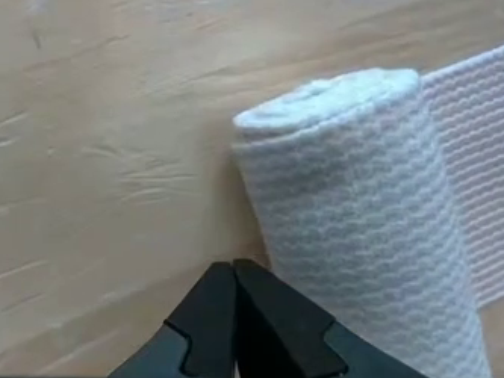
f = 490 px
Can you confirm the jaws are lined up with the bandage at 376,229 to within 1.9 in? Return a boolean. True
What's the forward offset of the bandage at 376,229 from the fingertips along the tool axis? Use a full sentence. For the fingertips to be even with the bandage at 376,229, the arm must advance 1.1 cm.
